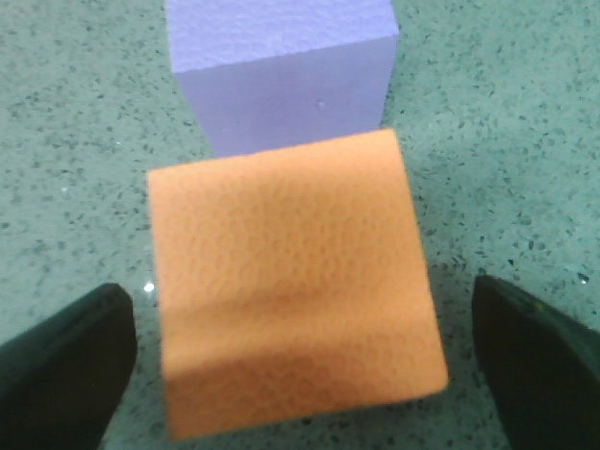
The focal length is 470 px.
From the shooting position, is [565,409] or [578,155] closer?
[565,409]

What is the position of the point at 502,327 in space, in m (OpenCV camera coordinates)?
(0.038, 0.019, 0.089)

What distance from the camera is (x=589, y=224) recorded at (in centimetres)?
16.3

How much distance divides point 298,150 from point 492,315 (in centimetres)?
5.6

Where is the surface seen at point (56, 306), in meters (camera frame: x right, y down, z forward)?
(-0.085, 0.028, 0.166)

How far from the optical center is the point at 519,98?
0.179m

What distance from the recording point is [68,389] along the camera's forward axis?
0.075m

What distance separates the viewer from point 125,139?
18.5 cm

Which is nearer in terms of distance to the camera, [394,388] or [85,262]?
[394,388]

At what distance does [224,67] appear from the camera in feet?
0.404

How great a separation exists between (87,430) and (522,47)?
0.194m

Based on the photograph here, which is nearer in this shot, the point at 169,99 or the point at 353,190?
the point at 353,190

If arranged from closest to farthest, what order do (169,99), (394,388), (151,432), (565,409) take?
1. (565,409)
2. (394,388)
3. (151,432)
4. (169,99)

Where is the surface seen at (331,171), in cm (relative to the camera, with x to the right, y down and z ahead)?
(0.7, -1.3, 11.0)

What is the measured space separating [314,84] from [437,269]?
75 mm

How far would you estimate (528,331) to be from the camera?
0.081m

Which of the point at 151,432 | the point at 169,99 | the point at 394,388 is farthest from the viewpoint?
the point at 169,99

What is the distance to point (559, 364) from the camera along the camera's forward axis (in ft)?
0.241

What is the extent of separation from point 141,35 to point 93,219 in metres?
0.084

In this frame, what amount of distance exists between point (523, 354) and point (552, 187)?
10.5cm

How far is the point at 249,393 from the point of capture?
96mm

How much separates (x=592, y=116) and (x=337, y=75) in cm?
10.7

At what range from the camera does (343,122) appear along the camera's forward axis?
0.159 m
